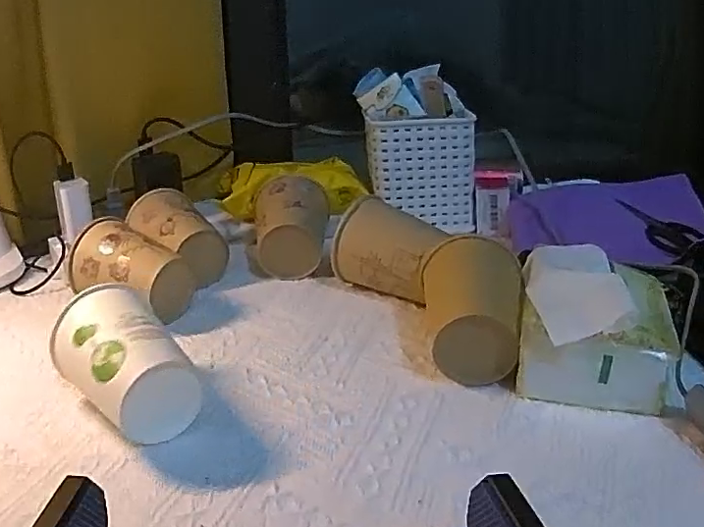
To put the cup dead centre, is aiming the camera a bit more to the right the correct fix?

no

Sliding the cup straight sideways out of the frame, which way is the shorter trip, left or right?

left

